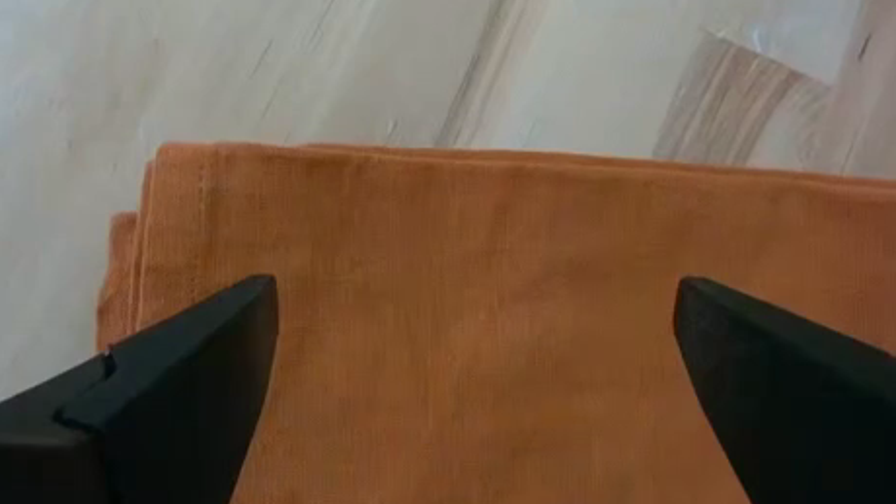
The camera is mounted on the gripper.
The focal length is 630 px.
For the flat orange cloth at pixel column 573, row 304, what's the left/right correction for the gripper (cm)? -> 2.9 cm to the right
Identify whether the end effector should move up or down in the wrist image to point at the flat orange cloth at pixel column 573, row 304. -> down
